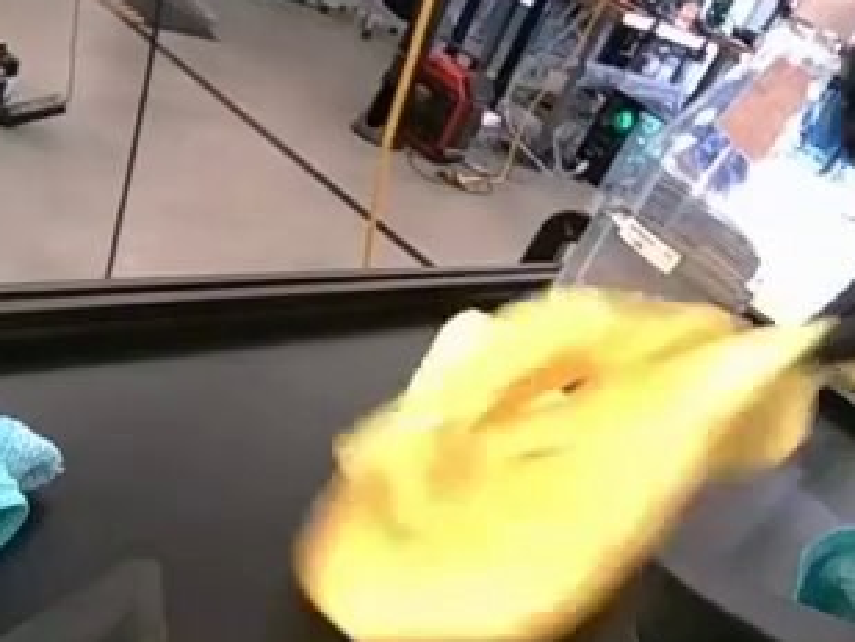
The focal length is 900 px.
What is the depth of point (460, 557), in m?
0.296
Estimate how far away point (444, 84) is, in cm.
357.8
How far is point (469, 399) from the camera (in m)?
0.301
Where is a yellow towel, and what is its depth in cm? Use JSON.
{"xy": [596, 399], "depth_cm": 30.9}
